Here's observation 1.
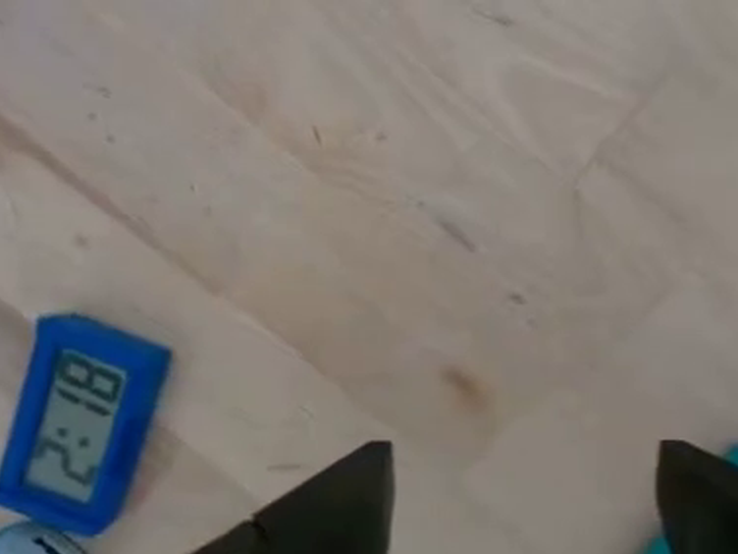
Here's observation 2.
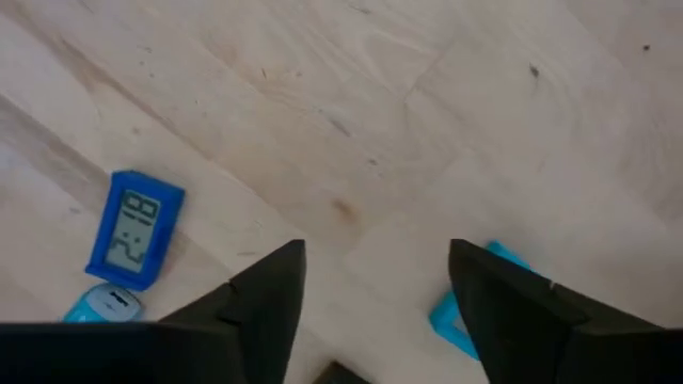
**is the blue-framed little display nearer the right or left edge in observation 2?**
Left

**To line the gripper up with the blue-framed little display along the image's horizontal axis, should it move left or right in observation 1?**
Left

